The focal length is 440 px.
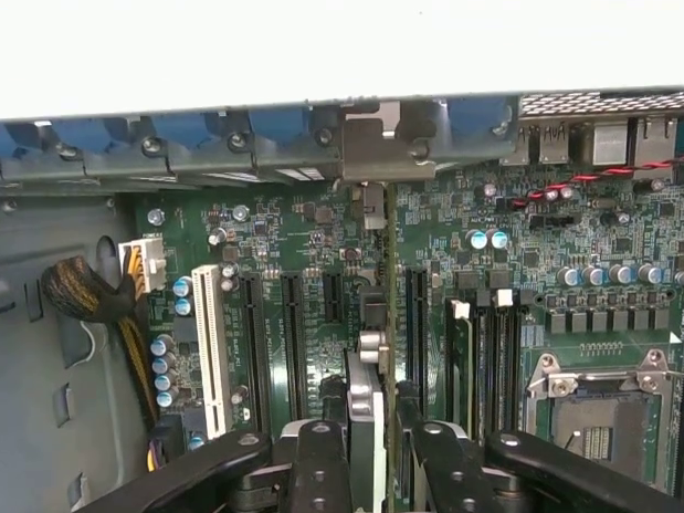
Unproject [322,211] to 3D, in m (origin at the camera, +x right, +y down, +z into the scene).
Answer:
(-0.010, -0.022, 0.211)

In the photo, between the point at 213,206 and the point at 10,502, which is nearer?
the point at 10,502

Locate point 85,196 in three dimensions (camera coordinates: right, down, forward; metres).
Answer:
(-0.108, -0.025, 0.182)

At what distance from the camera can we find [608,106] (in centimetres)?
16.1

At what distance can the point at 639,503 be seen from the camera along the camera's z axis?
0.078 meters

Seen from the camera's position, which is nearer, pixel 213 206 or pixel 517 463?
pixel 517 463

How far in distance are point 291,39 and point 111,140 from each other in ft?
0.173

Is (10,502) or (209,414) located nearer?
(10,502)

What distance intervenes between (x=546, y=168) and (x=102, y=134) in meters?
0.190

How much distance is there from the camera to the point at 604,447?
0.226 m

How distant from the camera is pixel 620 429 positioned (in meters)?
0.225

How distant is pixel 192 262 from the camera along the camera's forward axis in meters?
0.214

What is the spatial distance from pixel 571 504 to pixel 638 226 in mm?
173

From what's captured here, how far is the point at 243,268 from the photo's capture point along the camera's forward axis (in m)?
0.214

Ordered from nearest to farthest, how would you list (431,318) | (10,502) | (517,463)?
1. (517,463)
2. (10,502)
3. (431,318)

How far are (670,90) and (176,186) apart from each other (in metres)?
0.152

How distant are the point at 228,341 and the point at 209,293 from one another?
0.030 metres

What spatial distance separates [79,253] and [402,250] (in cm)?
14.2

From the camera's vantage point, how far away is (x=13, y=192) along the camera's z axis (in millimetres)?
132

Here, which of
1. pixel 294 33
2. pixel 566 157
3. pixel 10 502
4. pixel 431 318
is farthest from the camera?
pixel 431 318

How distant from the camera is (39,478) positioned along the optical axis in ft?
0.491

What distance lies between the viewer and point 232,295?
0.215m

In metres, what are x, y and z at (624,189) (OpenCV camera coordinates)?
(0.138, -0.033, 0.210)
